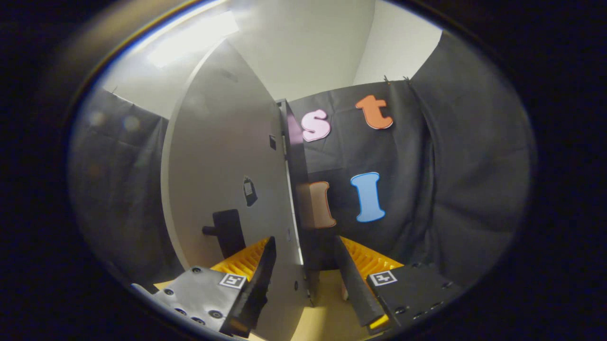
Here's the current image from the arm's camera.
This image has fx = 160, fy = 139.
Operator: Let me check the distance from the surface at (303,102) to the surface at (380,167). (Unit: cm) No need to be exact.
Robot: 72
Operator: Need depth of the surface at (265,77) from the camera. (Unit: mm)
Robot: 1598
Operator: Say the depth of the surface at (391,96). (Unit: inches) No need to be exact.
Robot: 29
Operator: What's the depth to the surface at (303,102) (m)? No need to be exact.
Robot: 0.98
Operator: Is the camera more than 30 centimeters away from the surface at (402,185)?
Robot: yes
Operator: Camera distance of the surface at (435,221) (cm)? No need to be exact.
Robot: 60
